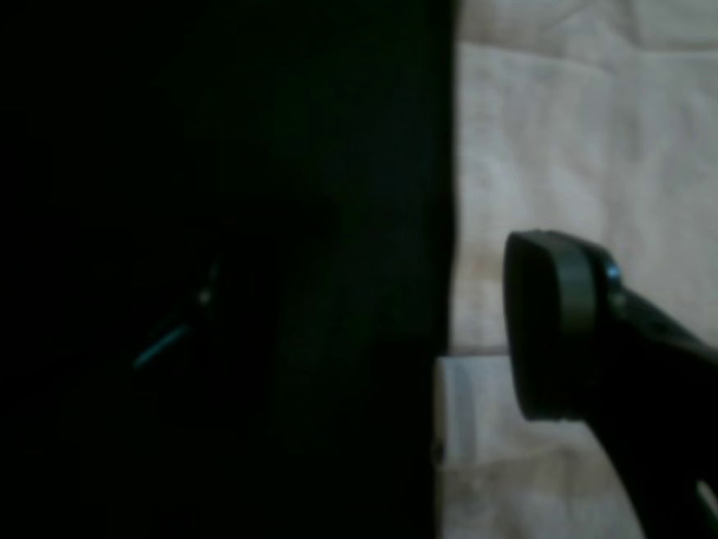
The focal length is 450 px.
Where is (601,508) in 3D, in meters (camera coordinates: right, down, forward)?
(0.096, 0.095, 0.165)

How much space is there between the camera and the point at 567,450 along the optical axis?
159mm

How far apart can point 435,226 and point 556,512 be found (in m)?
0.123

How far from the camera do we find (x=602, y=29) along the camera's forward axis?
15.9 cm

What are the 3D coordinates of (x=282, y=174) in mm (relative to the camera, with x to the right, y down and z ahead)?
(-29, -36, 175)

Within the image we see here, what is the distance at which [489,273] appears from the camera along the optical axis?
0.167 meters

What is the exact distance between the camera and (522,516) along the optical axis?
16.9 cm

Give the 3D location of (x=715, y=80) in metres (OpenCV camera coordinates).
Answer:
(0.133, -0.071, 0.155)

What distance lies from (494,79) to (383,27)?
46 mm

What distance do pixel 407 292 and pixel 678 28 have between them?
0.463ft

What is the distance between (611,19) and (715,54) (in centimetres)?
4.1

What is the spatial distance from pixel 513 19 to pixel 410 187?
0.240 ft

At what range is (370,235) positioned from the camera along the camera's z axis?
17.3cm

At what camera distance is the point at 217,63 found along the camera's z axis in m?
0.176

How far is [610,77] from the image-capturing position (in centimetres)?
15.9

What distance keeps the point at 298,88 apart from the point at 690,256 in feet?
0.535

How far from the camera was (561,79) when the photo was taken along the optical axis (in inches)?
6.38

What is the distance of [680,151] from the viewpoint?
15.8 centimetres
